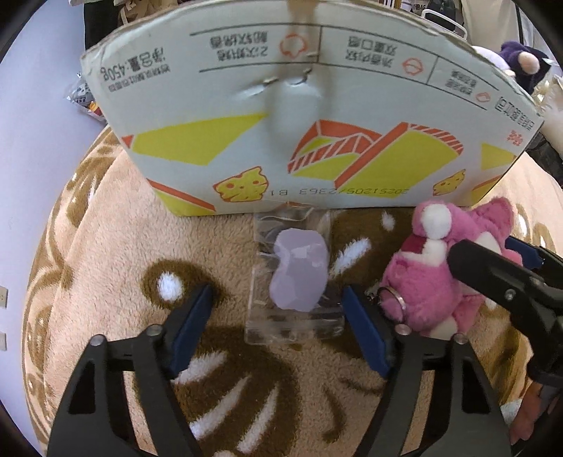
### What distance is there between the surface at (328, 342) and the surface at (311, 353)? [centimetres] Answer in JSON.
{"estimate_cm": 1.1}

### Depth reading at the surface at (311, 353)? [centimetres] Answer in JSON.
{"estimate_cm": 10.5}

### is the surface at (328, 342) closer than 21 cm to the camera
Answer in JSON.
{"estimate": true}

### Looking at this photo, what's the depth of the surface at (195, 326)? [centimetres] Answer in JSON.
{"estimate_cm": 8.5}

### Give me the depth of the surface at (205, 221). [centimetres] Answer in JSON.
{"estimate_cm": 13.1}

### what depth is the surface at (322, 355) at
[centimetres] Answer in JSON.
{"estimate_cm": 10.5}

